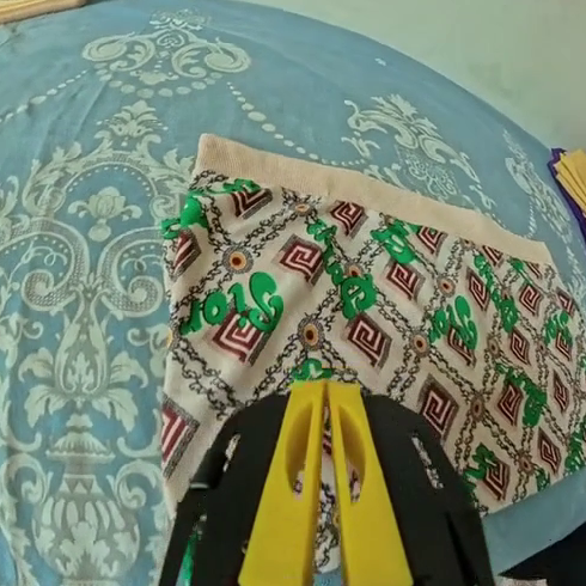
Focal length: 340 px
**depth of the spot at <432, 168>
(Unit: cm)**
About 62.9 cm

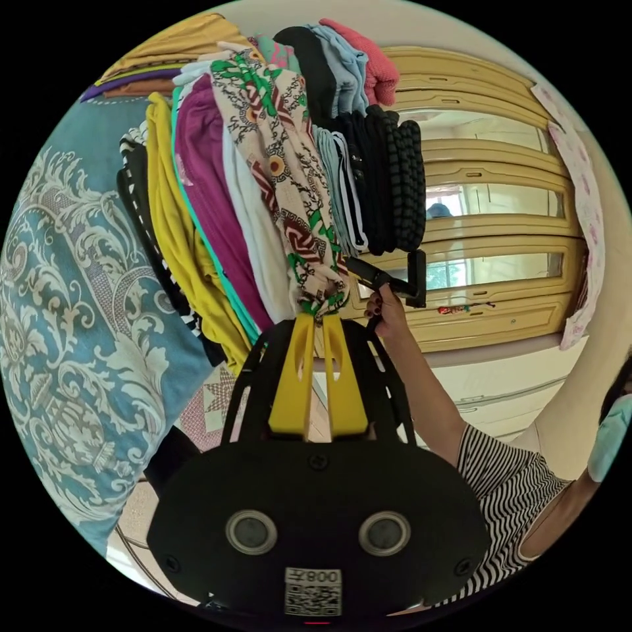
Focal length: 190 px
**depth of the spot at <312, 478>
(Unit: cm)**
About 4.2 cm

